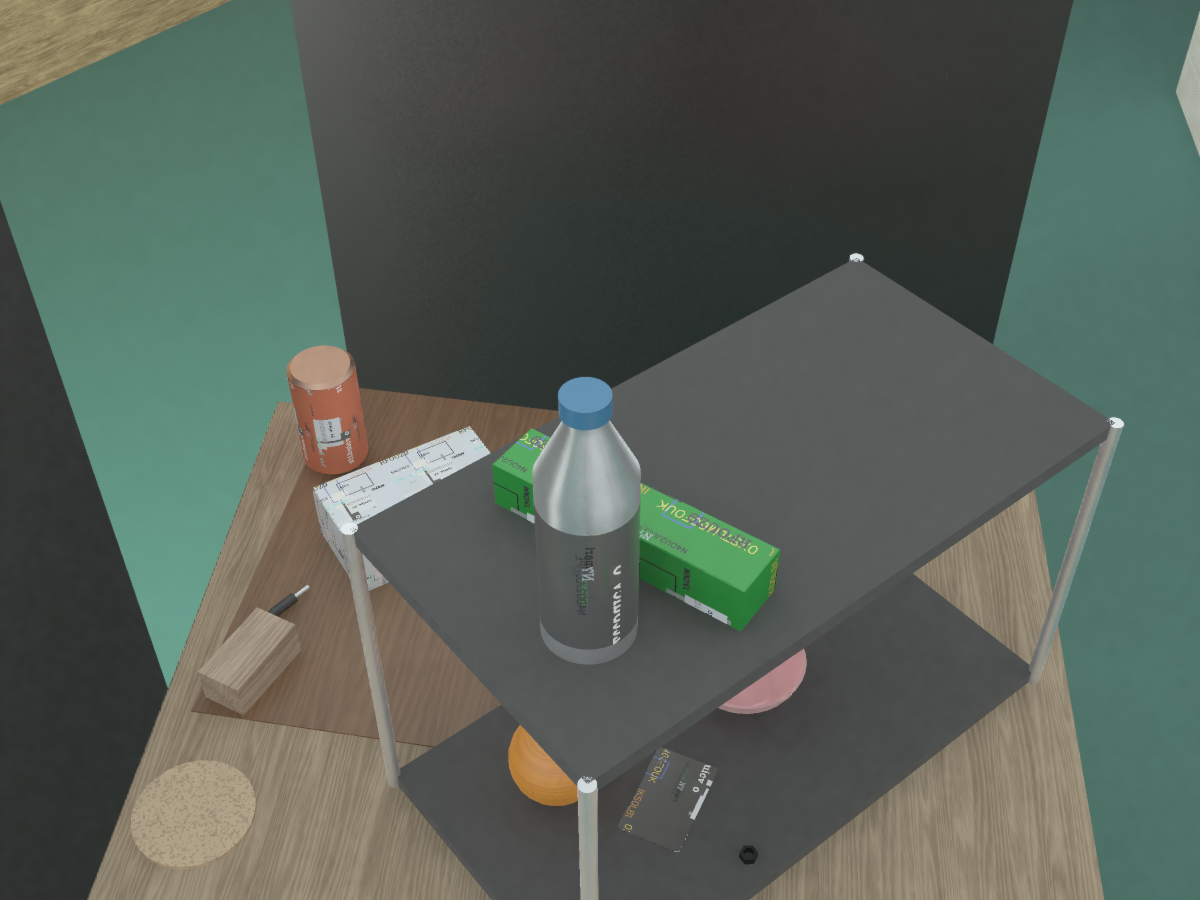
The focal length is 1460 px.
Taking depth into account, the card seen at (668, 799) and the block seen at (250, 661) are 1.2 feet apart.
Judging by eye, the card seen at (668, 799) is 3.9 feet from the camera.
The estimated distance from the point at (773, 321) to the nut seen at (750, 850) is 1.4 feet.
Of the point at (1167, 470) and the point at (1106, 427), the more remote from the camera is the point at (1167, 470).
Between the plug seen at (287, 602) and the nut seen at (750, 850), the lens is nearest to the nut.
The block seen at (250, 661) sits 4.1 feet from the camera.
The straight-line distance between the plug seen at (287, 602) and the point at (855, 281) is 1.9 feet.
